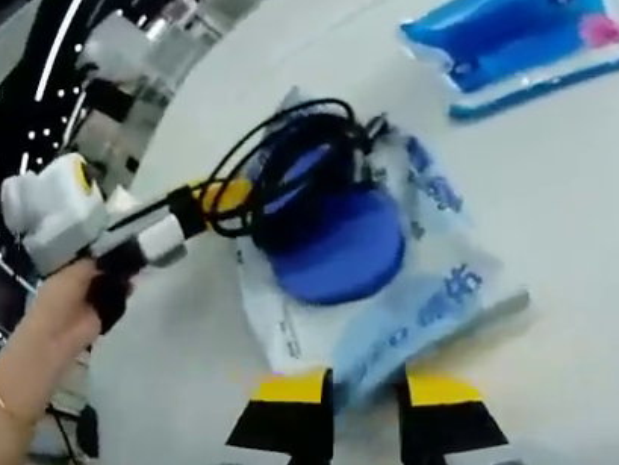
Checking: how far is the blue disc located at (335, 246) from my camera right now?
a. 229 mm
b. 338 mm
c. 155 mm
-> c.
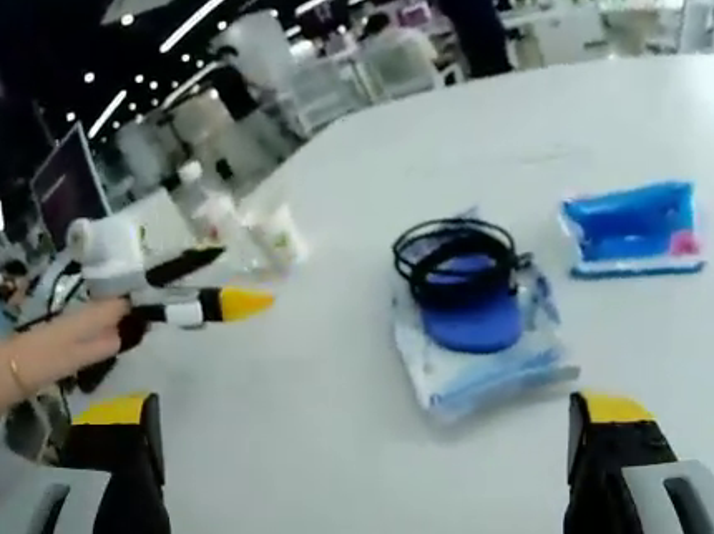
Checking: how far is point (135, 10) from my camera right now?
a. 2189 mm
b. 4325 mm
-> a.
